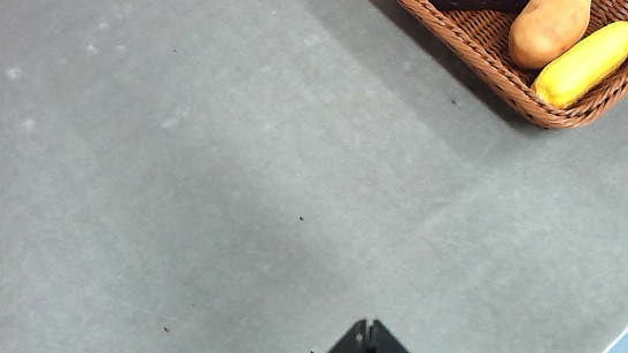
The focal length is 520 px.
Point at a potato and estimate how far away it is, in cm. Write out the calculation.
Position in the image: (551, 23)
Endpoints: (530, 0), (568, 49)
Size in pixels = sqrt((568 - 530)^2 + (49 - 0)^2) = 62 px
True size: about 6.1 cm
Depth = focal length * true size / size in pixels = 520 * 6.1 / 62 = 51.2 cm
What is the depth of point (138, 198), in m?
0.489
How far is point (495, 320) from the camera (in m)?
0.437
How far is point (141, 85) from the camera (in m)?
0.540
